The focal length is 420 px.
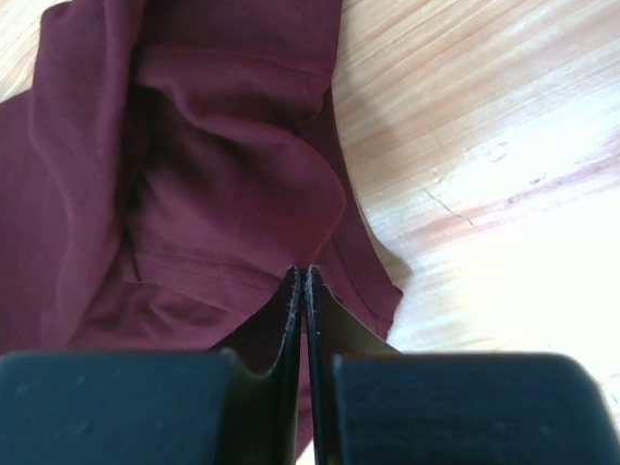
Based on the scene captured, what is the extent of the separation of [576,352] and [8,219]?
1.175 feet

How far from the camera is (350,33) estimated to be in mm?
198

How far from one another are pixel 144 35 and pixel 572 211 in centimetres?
21.4

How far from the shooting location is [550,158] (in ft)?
0.617

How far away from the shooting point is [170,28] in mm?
199

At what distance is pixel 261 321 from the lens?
9.8 cm

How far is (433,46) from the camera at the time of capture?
0.189 meters

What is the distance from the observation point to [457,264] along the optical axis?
0.216 metres

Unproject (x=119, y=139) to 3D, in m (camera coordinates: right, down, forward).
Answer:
(-0.090, -0.044, 0.197)

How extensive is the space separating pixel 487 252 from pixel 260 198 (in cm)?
11.6

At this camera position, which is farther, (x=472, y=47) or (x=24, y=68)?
(x=24, y=68)

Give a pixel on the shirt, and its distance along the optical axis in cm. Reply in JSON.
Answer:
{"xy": [214, 181], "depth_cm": 21.6}

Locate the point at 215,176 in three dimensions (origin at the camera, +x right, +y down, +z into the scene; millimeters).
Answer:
(-48, -29, 215)

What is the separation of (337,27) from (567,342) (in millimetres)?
190

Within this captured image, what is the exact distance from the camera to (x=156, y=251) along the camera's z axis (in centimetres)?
25.0

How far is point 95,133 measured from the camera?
0.192 metres

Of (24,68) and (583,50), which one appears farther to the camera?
(24,68)

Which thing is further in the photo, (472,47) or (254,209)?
(254,209)
